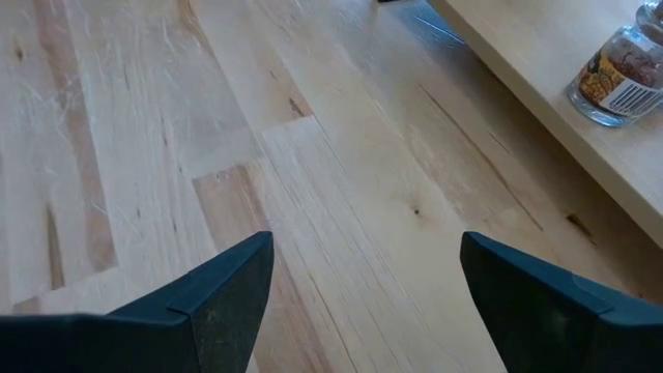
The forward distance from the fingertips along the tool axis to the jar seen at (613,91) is 0.09 m.
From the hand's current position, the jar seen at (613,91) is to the right.
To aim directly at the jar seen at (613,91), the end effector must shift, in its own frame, up.
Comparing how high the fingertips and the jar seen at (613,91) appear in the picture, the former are lower.
